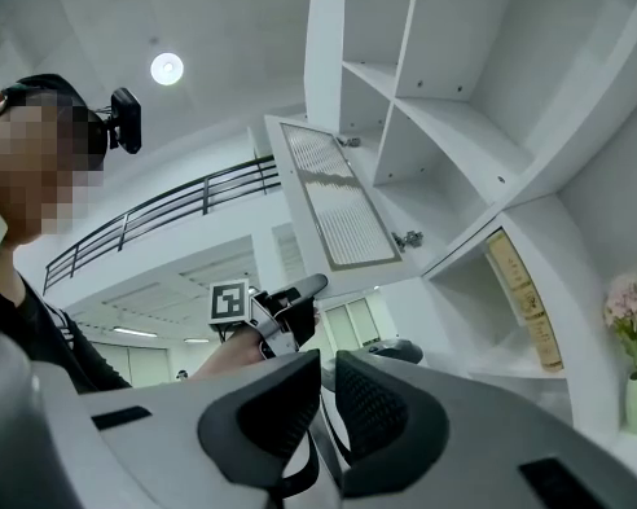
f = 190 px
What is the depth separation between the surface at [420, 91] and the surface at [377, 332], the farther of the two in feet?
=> 17.1 feet
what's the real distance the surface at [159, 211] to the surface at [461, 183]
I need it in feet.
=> 11.7 feet
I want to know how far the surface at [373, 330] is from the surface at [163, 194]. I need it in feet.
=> 19.8 feet
